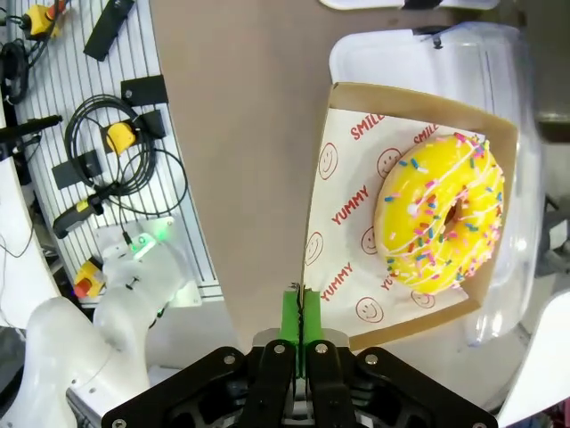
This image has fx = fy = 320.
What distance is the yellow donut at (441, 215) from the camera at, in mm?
The camera is 143 millimetres from the yellow donut at (441, 215).
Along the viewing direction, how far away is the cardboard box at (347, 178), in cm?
I'd estimate 14.5 centimetres.
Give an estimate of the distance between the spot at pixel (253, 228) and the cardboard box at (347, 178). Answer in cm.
Straight line: 39.4 centimetres.
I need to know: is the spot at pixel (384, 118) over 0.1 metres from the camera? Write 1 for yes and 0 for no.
1
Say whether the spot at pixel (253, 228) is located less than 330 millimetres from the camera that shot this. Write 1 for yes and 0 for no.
0
